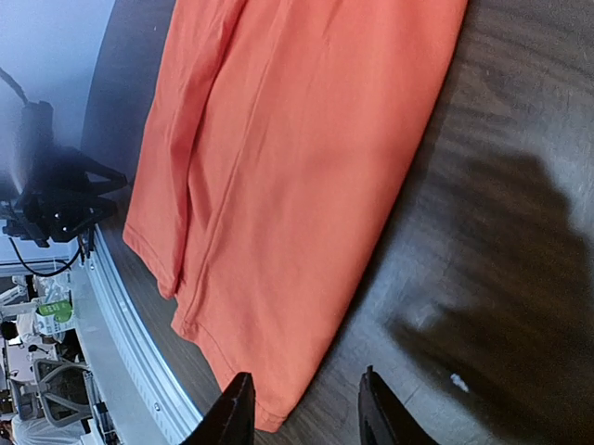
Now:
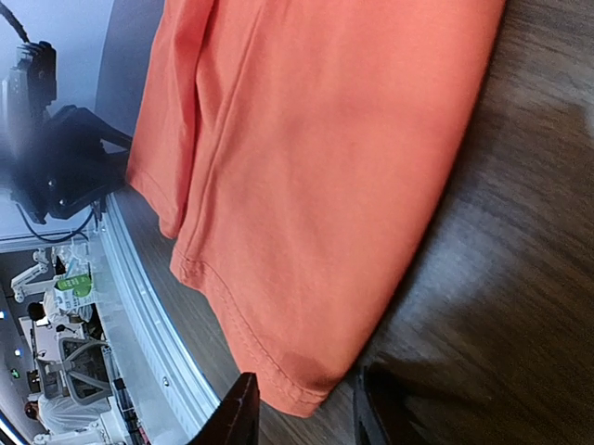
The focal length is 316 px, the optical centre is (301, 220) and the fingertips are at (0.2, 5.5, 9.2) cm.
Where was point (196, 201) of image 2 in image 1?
[193, 283]
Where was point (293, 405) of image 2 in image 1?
[264, 423]
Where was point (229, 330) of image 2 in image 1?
[218, 372]
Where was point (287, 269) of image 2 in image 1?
[258, 336]
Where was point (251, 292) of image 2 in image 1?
[233, 348]
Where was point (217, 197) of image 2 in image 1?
[209, 282]
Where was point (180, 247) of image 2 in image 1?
[181, 313]
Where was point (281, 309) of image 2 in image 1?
[255, 361]
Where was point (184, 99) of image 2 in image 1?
[178, 197]
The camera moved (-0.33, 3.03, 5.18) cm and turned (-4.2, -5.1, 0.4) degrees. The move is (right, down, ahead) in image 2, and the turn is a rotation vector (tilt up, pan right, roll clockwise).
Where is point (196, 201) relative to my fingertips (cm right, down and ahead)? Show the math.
Match in image 1: (193, 283)
Lens distortion: small
With the camera's turn undone = (193, 283) rotated by (4.2, 5.1, -0.4) degrees = (225, 259)
Disparity in y = 259 - 201 = 58 px
Pixels from centre = 259 - 220 = 39 px
Depth = (focal length * move down - pixels from centre * move ahead) / disparity = (316 * 3.03 - 39 * 5.18) / 58 = (957.48 - 202.02) / 58 = 755.46 / 58 = 13.0 cm
Right of the camera: about -4.5 cm
Down from the camera: about -0.8 cm
Offset = (right, down, depth) - fingertips = (-4.5, -0.8, 13.0) - (0.2, 5.5, 9.2) = (-4.7, -6.3, 3.8) cm
If I closed now, would that point be between the fingertips? no
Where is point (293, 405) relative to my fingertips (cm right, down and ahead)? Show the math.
Match in image 1: (264, 423)
Lens distortion: too large to triangulate
Depth by eye: about 10.3 cm
Right of the camera: about -0.3 cm
Down from the camera: about 6.9 cm
Offset = (right, down, depth) - fingertips = (-0.3, 6.9, 10.3) - (0.2, 5.5, 9.2) = (-0.5, 1.4, 1.1) cm
If I closed now, would that point be between the fingertips? maybe
